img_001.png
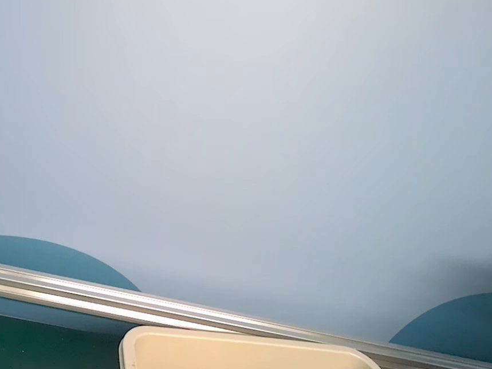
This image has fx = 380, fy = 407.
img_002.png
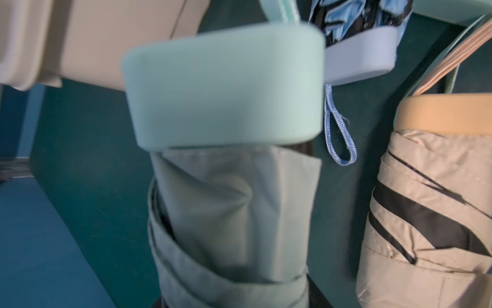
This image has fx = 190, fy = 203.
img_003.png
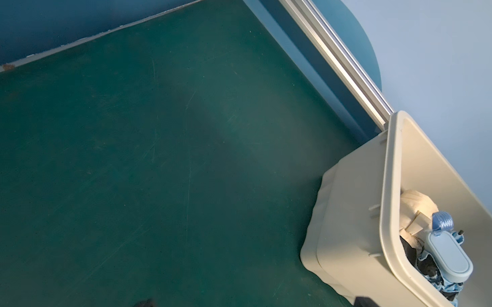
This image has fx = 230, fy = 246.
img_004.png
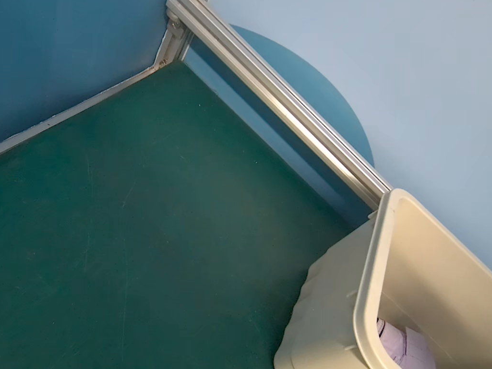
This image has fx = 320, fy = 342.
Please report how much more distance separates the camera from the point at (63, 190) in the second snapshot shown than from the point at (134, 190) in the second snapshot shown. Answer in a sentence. With the point at (134, 190) in the second snapshot shown set to zero depth, the point at (63, 190) in the second snapshot shown sits at 8.5 cm.
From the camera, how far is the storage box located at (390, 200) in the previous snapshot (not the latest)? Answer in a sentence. The depth of the storage box located at (390, 200) in the previous snapshot (not the latest) is 19.4 cm.
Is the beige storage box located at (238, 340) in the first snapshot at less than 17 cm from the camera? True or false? false
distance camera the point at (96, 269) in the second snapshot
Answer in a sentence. The camera sees the point at (96, 269) in the second snapshot at a depth of 33.8 cm.
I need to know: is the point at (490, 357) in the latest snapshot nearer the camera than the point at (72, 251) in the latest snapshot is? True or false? false
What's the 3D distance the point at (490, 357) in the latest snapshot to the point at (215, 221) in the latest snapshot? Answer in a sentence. The vector from the point at (490, 357) in the latest snapshot to the point at (215, 221) in the latest snapshot has a length of 35.1 cm.
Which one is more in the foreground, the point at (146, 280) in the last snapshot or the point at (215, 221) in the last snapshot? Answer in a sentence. Of the two, the point at (146, 280) in the last snapshot and the point at (215, 221) in the last snapshot, the one nearest the camera is the point at (146, 280) in the last snapshot.
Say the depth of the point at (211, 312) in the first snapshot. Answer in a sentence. The distance from the camera to the point at (211, 312) in the first snapshot is 49.9 cm.
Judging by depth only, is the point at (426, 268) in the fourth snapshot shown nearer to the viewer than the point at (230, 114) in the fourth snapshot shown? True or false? true
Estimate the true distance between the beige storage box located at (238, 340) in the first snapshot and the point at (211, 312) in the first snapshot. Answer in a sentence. The distance from the beige storage box located at (238, 340) in the first snapshot to the point at (211, 312) in the first snapshot is 11.8 cm.
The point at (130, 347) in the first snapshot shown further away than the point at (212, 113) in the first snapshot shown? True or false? false
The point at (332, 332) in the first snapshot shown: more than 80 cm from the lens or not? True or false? false
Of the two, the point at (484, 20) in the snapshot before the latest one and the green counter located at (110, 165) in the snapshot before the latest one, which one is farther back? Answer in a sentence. Of the point at (484, 20) in the snapshot before the latest one and the green counter located at (110, 165) in the snapshot before the latest one, the more remote from the camera is the point at (484, 20) in the snapshot before the latest one.
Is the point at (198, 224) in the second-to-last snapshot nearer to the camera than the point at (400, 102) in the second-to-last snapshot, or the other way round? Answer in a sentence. Between the point at (400, 102) in the second-to-last snapshot and the point at (198, 224) in the second-to-last snapshot, the one more in the foreground is the point at (198, 224) in the second-to-last snapshot.
